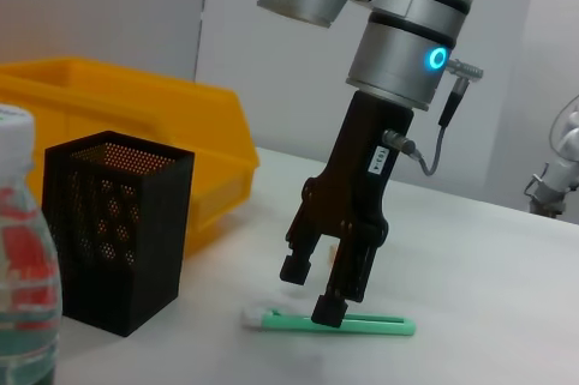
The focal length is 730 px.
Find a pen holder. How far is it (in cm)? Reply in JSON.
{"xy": [114, 199], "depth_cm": 44.4}
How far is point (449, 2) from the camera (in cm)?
41.7
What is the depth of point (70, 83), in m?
0.725
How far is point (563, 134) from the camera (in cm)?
200.9
